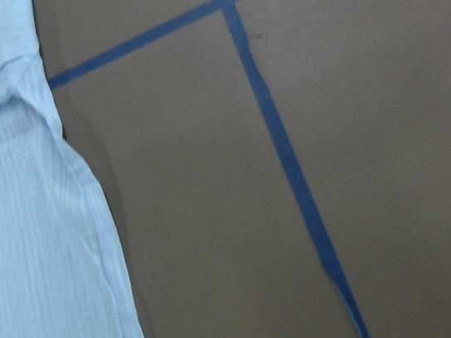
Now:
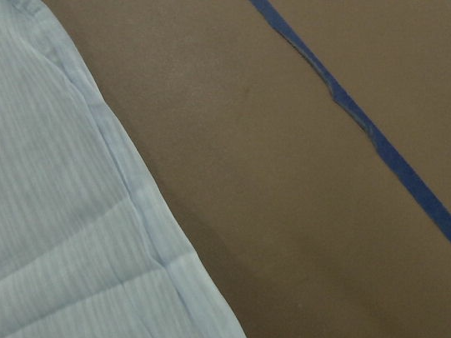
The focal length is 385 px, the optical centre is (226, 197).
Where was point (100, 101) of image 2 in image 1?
[129, 309]
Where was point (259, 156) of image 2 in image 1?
out of view
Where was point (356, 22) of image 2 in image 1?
[423, 285]
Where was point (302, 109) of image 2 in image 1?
out of view
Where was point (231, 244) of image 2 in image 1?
out of view
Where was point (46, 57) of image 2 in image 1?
[89, 238]
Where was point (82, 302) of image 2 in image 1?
out of view
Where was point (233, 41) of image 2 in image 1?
[273, 269]
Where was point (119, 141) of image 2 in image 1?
out of view
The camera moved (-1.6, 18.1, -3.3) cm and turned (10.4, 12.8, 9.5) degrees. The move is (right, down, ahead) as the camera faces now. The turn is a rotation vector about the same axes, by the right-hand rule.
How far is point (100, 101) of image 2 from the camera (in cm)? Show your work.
Same point in image 1: (129, 309)
Lens distortion: small
Corrected for the turn = (129, 309) rotated by (-10.4, -12.8, -9.5) degrees = (48, 429)
Disparity in y = 429 - 101 = 328 px
Pixels from centre = 429 - 197 = 232 px
Depth = (focal length * move down - pixels from centre * move ahead) / disparity = (385 * 18.1 - 232 * (-3.3)) / 328 = (6968.5 - (-765.6)) / 328 = 7734.1 / 328 = 23.6 cm
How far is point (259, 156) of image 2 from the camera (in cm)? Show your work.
Same point in image 1: out of view, so can't triangulate
Depth by eye: about 22.0 cm
